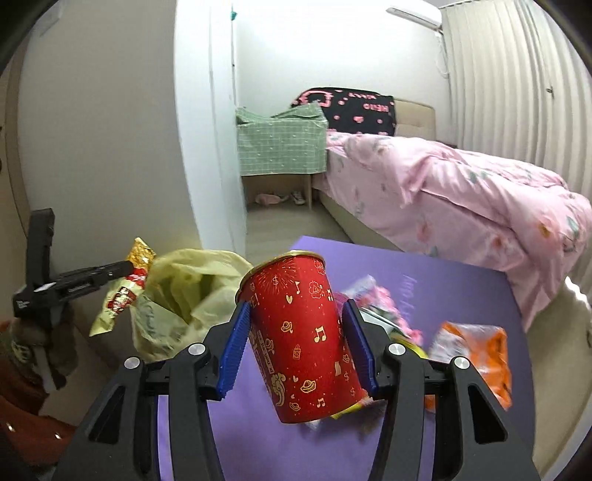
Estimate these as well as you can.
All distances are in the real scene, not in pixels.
Question: Distance between point (388, 100) and point (393, 89) please
Answer: The vector from point (388, 100) to point (393, 89) has a length of 0.25 m.

Question: Which one's nearer, point (273, 159) or point (178, 222)?
Answer: The nearer to the camera, of point (273, 159) and point (178, 222), is point (178, 222).

Question: Tell me the distance between the camera and point (207, 192).
Answer: Measured from the camera, point (207, 192) is 0.55 m away.

Question: Need depth of point (261, 121) from the camera.
Answer: The camera is separated from point (261, 121) by 1.59 m.

Question: what is distance of point (393, 89) to the camera
Answer: From the lens, point (393, 89) is about 1.88 m away.

Question: What's the distance from my viewpoint to point (388, 100)?
Answer: The distance between the lens and point (388, 100) is 1.84 m.

